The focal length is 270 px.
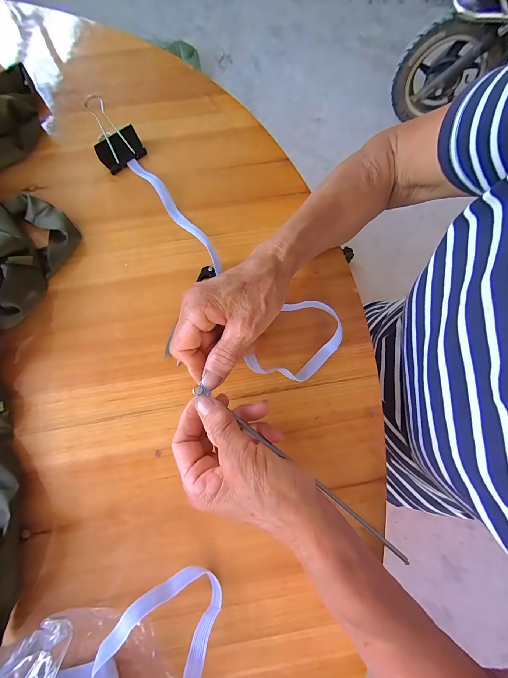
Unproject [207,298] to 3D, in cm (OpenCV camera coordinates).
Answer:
(-3.4, -2.7, 18.3)

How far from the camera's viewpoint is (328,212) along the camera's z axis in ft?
0.819

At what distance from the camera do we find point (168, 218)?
0.302 m

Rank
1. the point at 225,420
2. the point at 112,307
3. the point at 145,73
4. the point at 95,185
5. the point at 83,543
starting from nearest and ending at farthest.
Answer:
1. the point at 225,420
2. the point at 83,543
3. the point at 112,307
4. the point at 95,185
5. the point at 145,73

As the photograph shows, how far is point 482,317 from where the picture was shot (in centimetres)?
20.7

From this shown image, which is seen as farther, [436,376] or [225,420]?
[436,376]

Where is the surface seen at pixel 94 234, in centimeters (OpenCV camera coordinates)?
(-18.0, -11.5, 29.3)

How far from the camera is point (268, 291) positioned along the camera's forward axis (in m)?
0.196

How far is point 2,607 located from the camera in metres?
0.172

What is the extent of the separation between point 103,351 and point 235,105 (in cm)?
35.3

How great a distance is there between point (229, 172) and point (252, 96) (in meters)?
1.489

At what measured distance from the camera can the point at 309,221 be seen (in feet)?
0.743

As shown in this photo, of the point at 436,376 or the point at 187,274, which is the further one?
the point at 187,274

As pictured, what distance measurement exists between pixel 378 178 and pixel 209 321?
218mm

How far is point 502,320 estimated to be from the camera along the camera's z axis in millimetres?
197

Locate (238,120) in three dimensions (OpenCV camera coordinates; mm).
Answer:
(-23, -272, 353)

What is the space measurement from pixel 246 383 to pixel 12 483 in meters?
0.212

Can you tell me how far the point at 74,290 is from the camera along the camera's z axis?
0.271 metres

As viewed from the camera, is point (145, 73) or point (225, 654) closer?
point (225, 654)

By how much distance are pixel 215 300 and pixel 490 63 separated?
1582mm

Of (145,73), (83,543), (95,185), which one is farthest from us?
(145,73)

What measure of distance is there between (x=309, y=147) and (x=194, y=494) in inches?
64.52

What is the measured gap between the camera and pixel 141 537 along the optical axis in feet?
0.668
